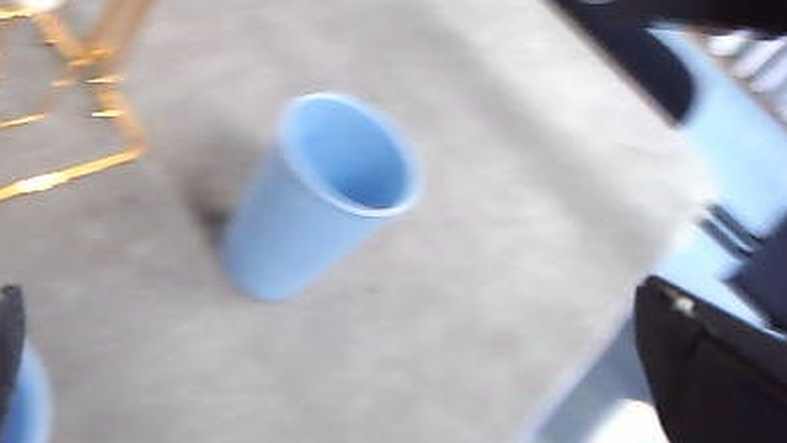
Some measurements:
the blue cup at (313, 191) camera range ... 0.434 m
grip width for the blue cup at (313, 191) ... 0.067 m
